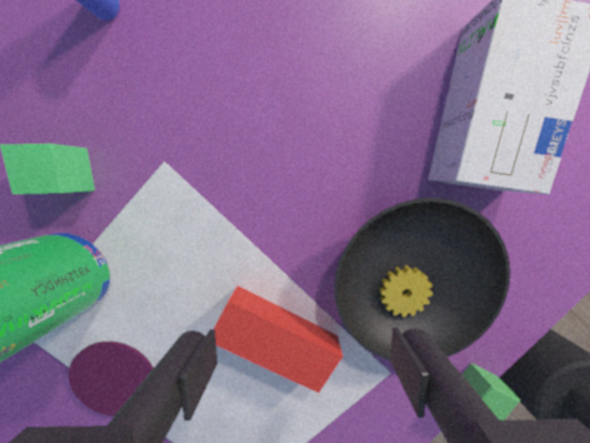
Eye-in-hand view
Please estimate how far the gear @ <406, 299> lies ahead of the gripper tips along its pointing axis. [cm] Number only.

13.4

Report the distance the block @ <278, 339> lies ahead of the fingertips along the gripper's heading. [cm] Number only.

11.4

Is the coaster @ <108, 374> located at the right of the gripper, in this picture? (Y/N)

N

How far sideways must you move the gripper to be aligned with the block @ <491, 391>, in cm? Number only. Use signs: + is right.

17.4

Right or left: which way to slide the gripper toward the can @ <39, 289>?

left

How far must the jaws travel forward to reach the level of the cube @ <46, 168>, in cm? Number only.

10.9

